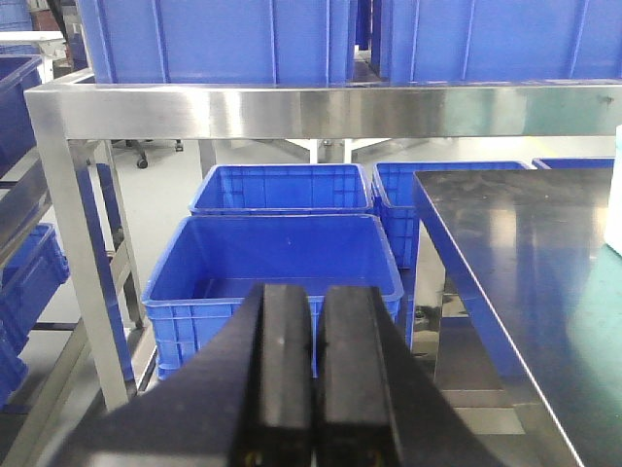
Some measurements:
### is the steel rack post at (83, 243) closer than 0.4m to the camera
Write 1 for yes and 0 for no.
0

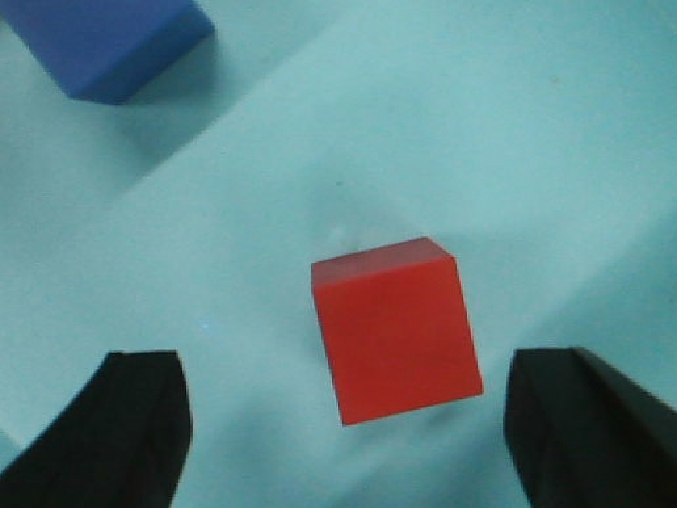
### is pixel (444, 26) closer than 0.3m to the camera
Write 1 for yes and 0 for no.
1

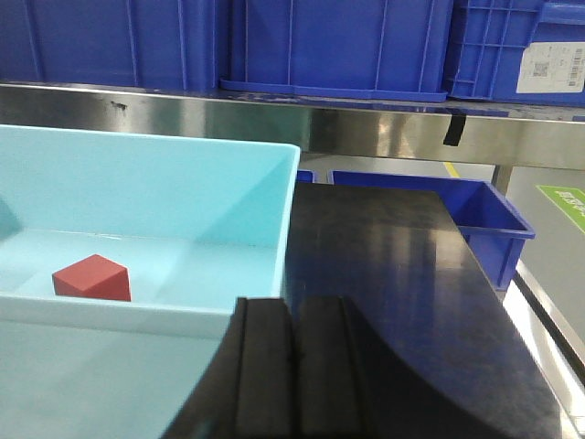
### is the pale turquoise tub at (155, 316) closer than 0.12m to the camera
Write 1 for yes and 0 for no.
0

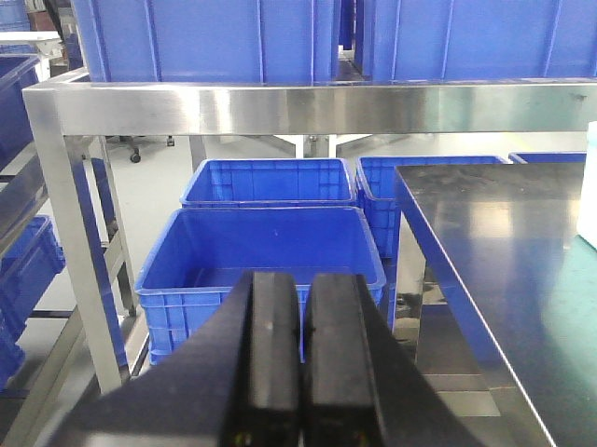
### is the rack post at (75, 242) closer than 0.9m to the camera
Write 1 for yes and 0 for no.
1

